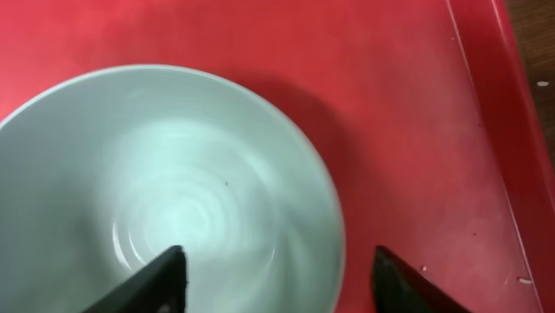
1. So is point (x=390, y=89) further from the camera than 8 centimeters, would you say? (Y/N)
Y
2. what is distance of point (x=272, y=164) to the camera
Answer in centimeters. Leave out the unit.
13.7
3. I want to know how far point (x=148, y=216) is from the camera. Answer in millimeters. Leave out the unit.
144
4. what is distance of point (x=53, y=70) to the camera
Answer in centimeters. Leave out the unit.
14.0
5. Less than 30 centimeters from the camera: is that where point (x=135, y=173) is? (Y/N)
Y
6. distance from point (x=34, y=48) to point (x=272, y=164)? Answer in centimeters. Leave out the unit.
11.5
